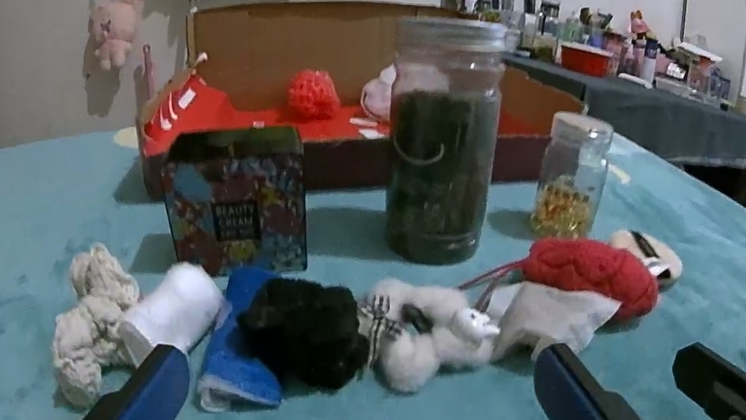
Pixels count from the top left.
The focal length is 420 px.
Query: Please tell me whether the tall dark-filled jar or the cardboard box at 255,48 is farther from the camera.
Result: The cardboard box.
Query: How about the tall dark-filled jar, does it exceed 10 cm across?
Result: Nope.
